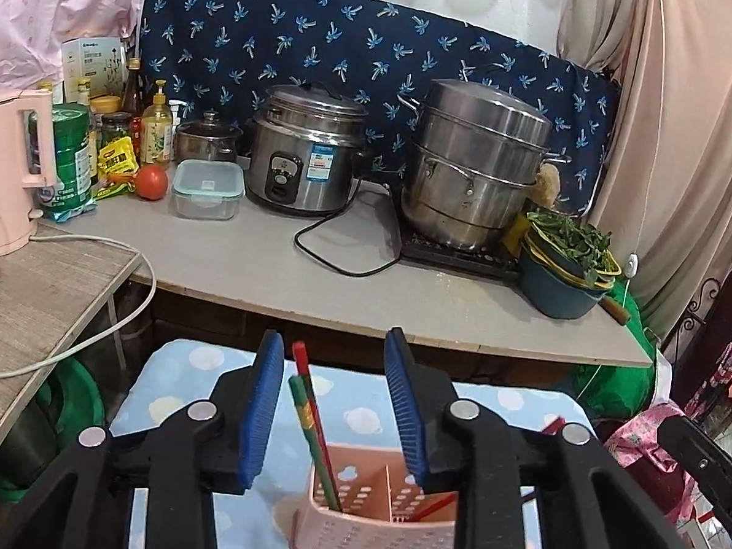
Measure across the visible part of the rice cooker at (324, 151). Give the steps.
Actual size ≈ 25.5 cm
Endpoints: (253, 142), (369, 157)
Size in the image = √((369 - 253)² + (157 - 142)²) = 117 px
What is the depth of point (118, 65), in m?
0.868
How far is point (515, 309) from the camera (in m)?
0.675
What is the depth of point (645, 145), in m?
0.769
